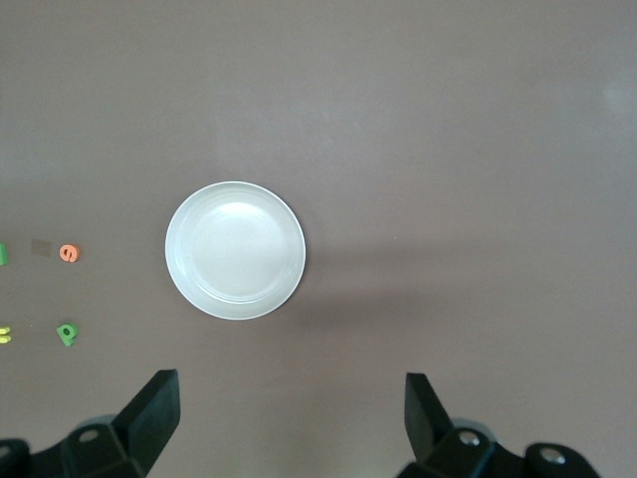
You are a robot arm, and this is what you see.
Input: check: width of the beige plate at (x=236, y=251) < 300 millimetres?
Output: yep
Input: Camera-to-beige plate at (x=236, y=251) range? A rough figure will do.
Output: 563 millimetres
